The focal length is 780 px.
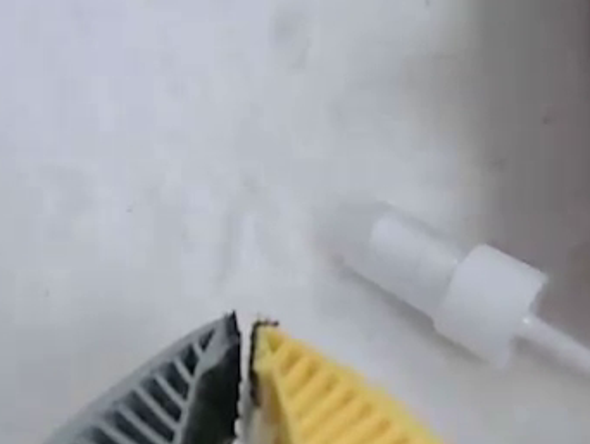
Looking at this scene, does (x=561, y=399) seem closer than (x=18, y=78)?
Yes

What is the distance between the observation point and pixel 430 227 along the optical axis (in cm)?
18.8

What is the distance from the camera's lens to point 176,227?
198 millimetres

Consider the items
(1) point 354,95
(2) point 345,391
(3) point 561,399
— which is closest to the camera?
(2) point 345,391

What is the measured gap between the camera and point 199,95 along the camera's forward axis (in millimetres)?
217

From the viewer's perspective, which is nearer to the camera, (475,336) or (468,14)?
(475,336)

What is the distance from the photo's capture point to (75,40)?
0.233 metres

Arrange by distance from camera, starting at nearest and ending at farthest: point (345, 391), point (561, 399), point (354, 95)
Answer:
point (345, 391) → point (561, 399) → point (354, 95)

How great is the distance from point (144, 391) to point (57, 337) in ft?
0.275

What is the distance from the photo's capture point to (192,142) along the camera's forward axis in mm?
210

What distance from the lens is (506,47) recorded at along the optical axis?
0.210m

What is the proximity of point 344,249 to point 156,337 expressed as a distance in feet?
0.163

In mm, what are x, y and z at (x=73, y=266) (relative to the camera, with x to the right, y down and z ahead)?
(-56, 11, 197)

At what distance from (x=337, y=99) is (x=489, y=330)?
2.94 inches

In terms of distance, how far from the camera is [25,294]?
0.196m

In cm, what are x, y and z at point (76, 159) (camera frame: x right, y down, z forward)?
(-6.0, -1.7, 21.2)

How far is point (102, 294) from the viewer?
0.193 meters

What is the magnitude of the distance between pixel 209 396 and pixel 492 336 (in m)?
0.081

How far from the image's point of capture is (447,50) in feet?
0.696

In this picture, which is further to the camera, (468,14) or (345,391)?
(468,14)

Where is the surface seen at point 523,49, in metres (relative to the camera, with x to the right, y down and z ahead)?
(0.061, -0.046, 0.209)

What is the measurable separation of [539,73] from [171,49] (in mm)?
103

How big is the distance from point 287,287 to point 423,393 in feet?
0.132
